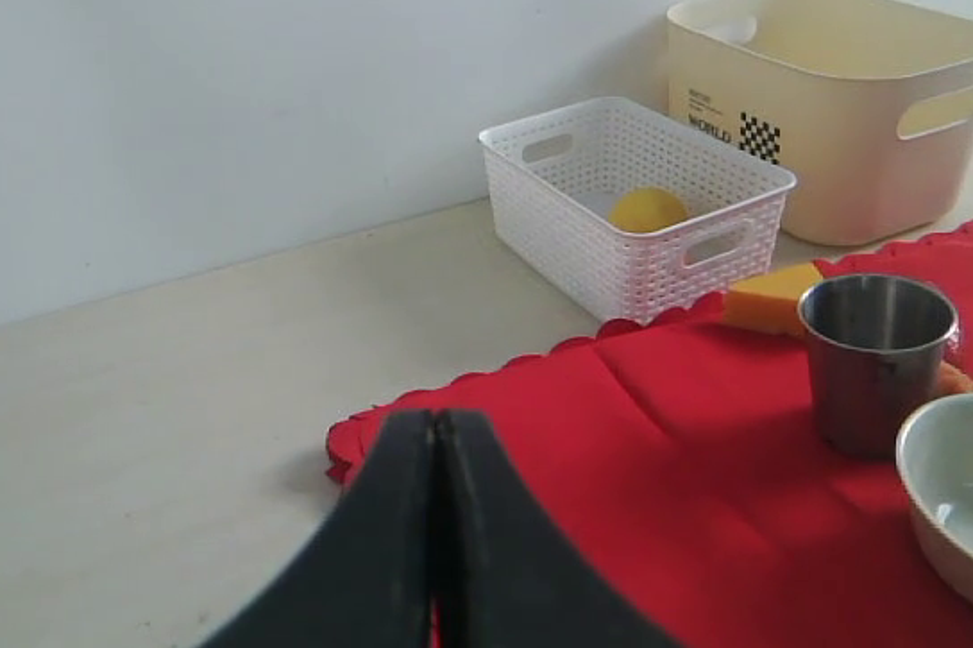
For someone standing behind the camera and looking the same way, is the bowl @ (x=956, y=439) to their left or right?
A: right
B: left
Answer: A
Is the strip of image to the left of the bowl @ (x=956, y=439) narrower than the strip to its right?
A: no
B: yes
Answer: A
